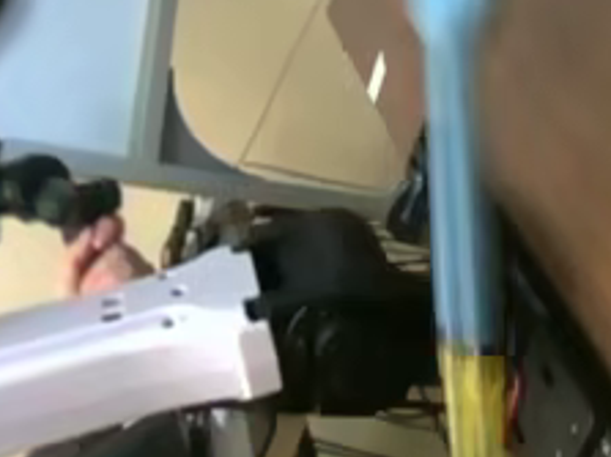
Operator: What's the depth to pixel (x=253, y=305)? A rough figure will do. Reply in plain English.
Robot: From the lens, pixel (x=253, y=305) is about 44 cm away.
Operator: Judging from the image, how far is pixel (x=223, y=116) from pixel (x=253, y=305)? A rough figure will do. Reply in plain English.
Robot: A string stretched from pixel (x=223, y=116) to pixel (x=253, y=305) would measure 115 cm.
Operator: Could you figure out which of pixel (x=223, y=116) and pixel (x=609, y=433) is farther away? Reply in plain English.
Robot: Measured from the camera, the farther of pixel (x=223, y=116) and pixel (x=609, y=433) is pixel (x=223, y=116).
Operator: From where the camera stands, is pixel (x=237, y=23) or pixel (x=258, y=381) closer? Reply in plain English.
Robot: From the camera's viewpoint, the closer of pixel (x=237, y=23) and pixel (x=258, y=381) is pixel (x=258, y=381).
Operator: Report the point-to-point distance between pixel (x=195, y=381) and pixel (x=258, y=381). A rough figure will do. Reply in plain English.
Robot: The distance separating pixel (x=195, y=381) and pixel (x=258, y=381) is roughly 3 cm.
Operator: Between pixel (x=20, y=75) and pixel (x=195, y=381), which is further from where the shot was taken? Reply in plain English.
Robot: Of the pair pixel (x=195, y=381) and pixel (x=20, y=75), the one farther out is pixel (x=20, y=75).
